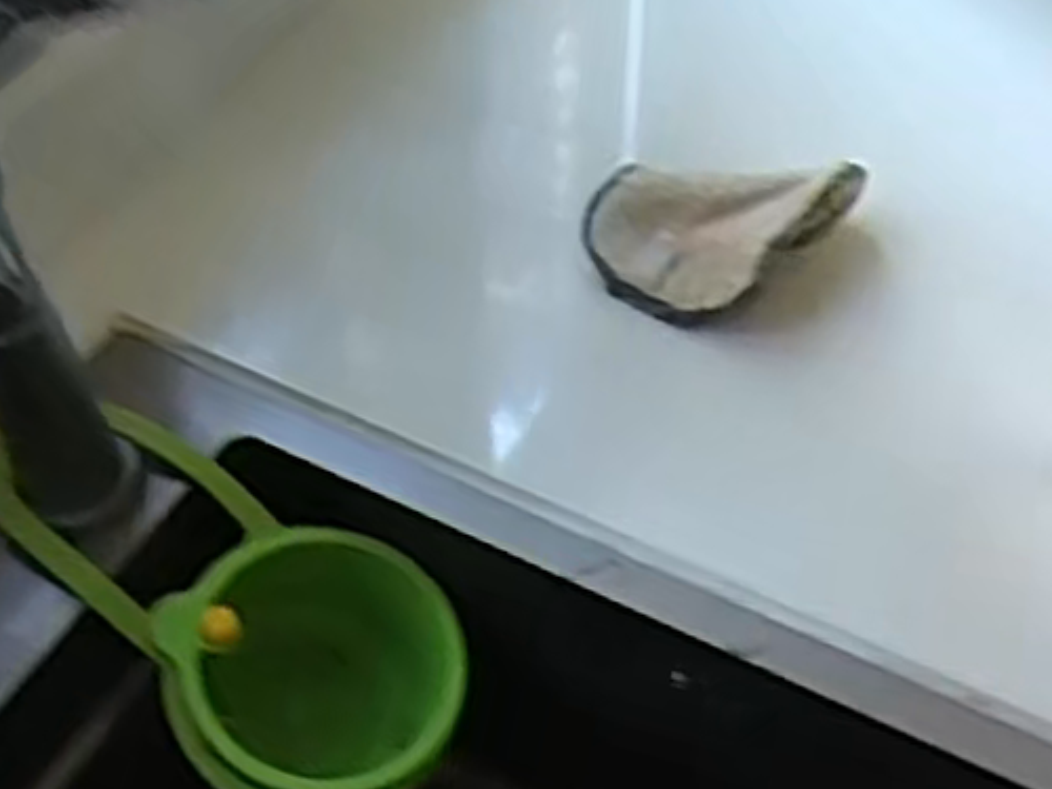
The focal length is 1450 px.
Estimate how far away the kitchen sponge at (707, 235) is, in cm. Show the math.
Opposite edges: (585, 208), (855, 206)
Real size ≈ 10.9 cm
Size in the image = √((855 - 585)² + (208 - 206)²) = 270 px
Distance from the camera = focal length · real size / size in the image = 1450 · 10.9 / 270 = 58.5 cm
